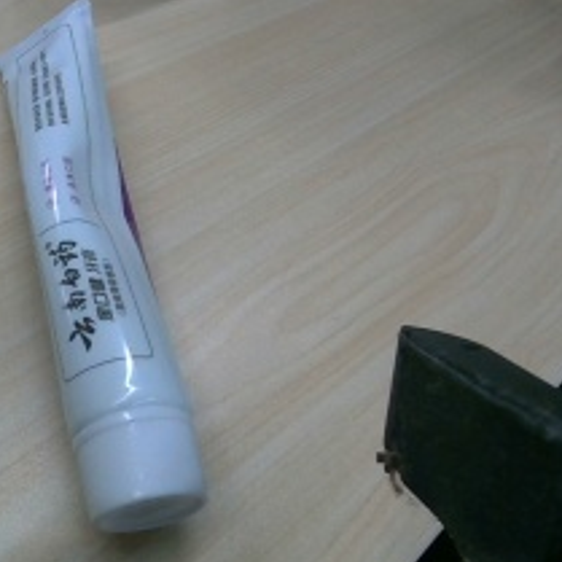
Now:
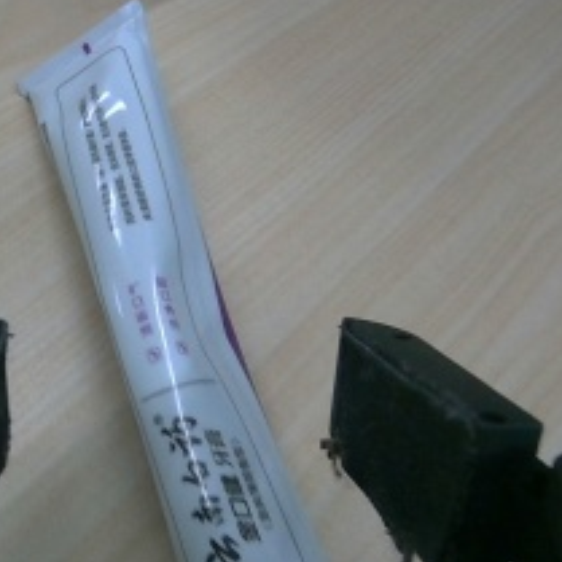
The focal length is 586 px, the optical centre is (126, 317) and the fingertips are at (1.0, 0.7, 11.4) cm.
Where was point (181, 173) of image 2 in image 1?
[102, 105]
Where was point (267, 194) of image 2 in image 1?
[186, 145]
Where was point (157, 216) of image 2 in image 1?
[73, 123]
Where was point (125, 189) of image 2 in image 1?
[51, 106]
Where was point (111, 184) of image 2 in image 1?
[42, 104]
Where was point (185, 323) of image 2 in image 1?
[83, 191]
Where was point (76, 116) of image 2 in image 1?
[27, 71]
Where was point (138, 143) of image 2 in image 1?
[67, 79]
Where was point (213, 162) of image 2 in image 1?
[145, 122]
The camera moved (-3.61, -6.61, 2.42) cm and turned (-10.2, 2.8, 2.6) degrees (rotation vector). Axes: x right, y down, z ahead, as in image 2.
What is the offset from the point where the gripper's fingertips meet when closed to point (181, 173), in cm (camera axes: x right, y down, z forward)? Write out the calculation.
Same point in image 1: (102, 105)
Lens distortion: small
Without the rotation = (102, 105) rotated by (10.2, -2.8, -2.6) degrees = (57, -21)
Parallax in y = -21 − 173 = -194 px
Pixels from centre = -21 − 317 = -338 px
Depth = (focal length × move down − pixels from centre × move ahead) / parallax = (586 × (-6.61) − (-338) × 2.42) / (-194) = (-3873.46 − (-817.96)) / (-194) = -3055.5 / (-194) = 15.8 cm
Right of the camera = (x − centre x) × depth / focal length = (181 − 126) × 15.8 / 586 = 1.5 cm
Down from the camera = (y − centre y) × depth / focal length = (173 − 317) × 15.8 / 586 = -3.9 cm
From the fingertips = (right, down, depth) − fingertips = (1.5, -3.9, 15.8) − (1.0, 0.7, 11.4) = (0.5, -4.6, 4.4) cm
Would the fingertips close on that exact spot? no
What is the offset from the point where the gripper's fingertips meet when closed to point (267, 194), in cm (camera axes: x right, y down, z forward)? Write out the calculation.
Same point in image 1: (186, 145)
Lens distortion: small
Without the rotation = (186, 145) rotated by (10.2, -2.8, -2.6) degrees = (150, 23)
Parallax in y = 23 − 194 = -171 px
Pixels from centre = 23 − 317 = -294 px
Depth = (focal length × move down − pixels from centre × move ahead) / parallax = (586 × (-6.61) − (-294) × 2.42) / (-171) = (-3873.46 − (-711.48)) / (-171) = -3161.98 / (-171) = 18.5 cm
Right of the camera = (x − centre x) × depth / focal length = (267 − 126) × 18.5 / 586 = 4.5 cm
Down from the camera = (y − centre y) × depth / focal length = (194 − 317) × 18.5 / 586 = -3.9 cm
From the fingertips = (right, down, depth) − fingertips = (4.5, -3.9, 18.5) − (1.0, 0.7, 11.4) = (3.5, -4.6, 7.1) cm
Would the fingertips close on that exact spot? no
